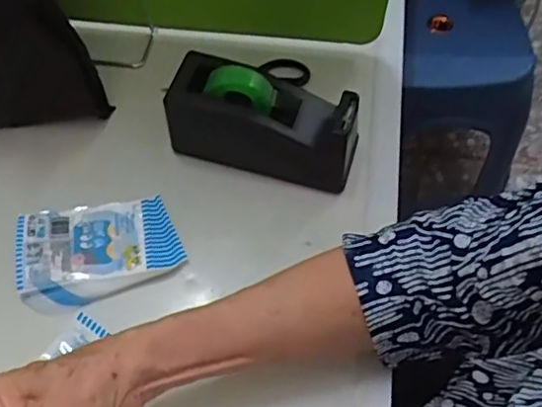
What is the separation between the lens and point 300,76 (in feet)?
1.84

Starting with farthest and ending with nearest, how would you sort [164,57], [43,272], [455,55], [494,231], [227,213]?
1. [455,55]
2. [164,57]
3. [227,213]
4. [43,272]
5. [494,231]

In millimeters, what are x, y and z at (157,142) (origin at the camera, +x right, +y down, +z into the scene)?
(-100, -53, 522)

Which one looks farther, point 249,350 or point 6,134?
point 6,134

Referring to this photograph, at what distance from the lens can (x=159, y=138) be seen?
0.52 meters

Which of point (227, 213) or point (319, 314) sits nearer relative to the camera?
point (319, 314)

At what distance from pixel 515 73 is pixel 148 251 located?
67.3 cm

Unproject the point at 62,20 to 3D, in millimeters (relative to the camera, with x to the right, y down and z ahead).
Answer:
(-166, -146, 470)

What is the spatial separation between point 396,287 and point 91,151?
303 mm

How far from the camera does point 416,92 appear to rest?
86.8cm

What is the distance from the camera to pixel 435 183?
4.243 feet

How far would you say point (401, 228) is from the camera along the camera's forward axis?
381 millimetres

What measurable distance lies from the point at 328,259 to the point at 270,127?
128 mm

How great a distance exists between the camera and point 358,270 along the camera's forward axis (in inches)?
14.53

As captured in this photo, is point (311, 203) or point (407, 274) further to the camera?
point (311, 203)

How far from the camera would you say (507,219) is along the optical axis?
0.34 metres

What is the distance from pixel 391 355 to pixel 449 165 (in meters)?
0.96

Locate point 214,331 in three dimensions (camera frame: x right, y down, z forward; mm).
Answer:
(-33, 75, 351)

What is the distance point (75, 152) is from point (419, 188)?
36.00 inches

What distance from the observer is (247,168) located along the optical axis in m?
0.49

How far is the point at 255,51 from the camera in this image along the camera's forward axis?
0.59m

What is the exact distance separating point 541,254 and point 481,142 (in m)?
1.05

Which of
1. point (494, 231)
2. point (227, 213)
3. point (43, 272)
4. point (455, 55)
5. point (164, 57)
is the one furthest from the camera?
point (455, 55)
